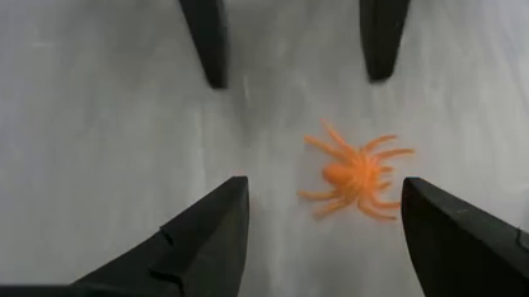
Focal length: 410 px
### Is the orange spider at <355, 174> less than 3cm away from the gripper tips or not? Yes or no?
Yes

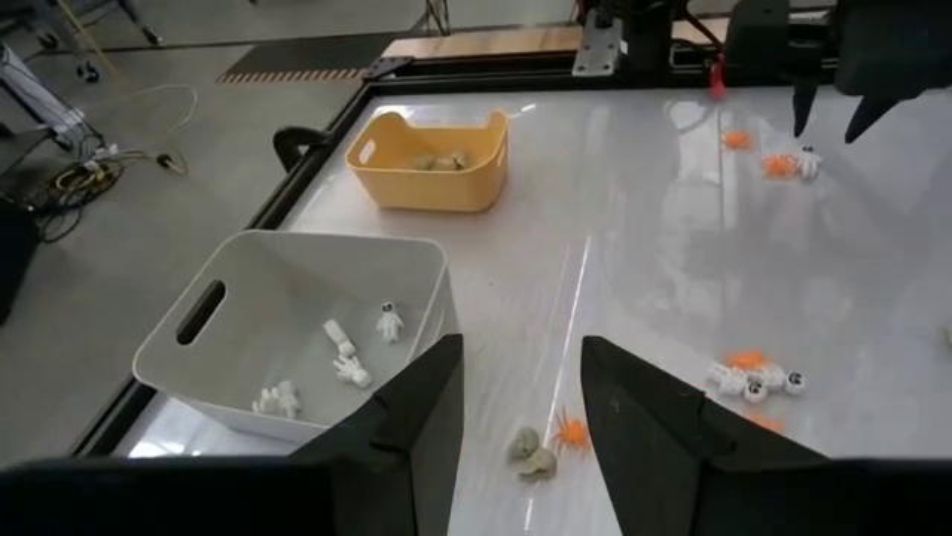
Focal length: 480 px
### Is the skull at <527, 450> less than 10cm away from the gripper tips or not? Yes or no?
No

